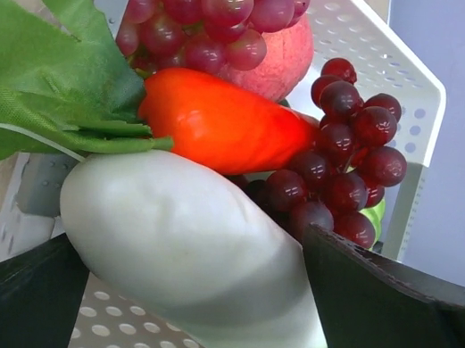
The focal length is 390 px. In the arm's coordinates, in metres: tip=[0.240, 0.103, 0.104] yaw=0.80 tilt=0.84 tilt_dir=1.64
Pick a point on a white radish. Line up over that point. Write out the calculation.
White radish: pixel (178, 241)
Spot straight below the gripper: (193, 234)
Error right in the picture: about -0.027 m
Error up in the picture: about 0.015 m
Picture right, in the arm's axes = (cos(yaw), sin(yaw)) = (cos(0.80), sin(0.80)) = (0.697, 0.717)
Picture up, in the arm's axes = (-sin(yaw), cos(yaw)) = (-0.717, 0.697)
Move = error right * picture right + error up * picture up = -0.027 * (0.697, 0.717) + 0.015 * (-0.717, 0.697) = (-0.030, -0.009) m
Goal = tip + move = (0.240, 0.103) + (-0.030, -0.009) = (0.210, 0.094) m
Length of the move = sqrt((-0.030)^2 + (-0.009)^2) = 0.031 m
Already lined up (within 0.02 m)? 0.031 >= 0.02, so no
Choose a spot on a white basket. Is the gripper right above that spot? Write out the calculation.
White basket: pixel (354, 36)
Spot straight below the gripper: (193, 234)
Error right in the picture: about 0.152 m
Error up in the picture: about 0.086 m
Picture right, in the arm's axes = (cos(yaw), sin(yaw)) = (cos(0.80), sin(0.80)) = (0.697, 0.717)
Picture up, in the arm's axes = (-sin(yaw), cos(yaw)) = (-0.717, 0.697)
Move = error right * picture right + error up * picture up = 0.152 * (0.697, 0.717) + 0.086 * (-0.717, 0.697) = (0.044, 0.169) m
Goal = tip + move = (0.240, 0.103) + (0.044, 0.169) = (0.284, 0.272) m
Length of the move = sqrt(0.044^2 + 0.169^2) = 0.175 m
Lined up (within 0.02 m)? 0.175 >= 0.02, so no
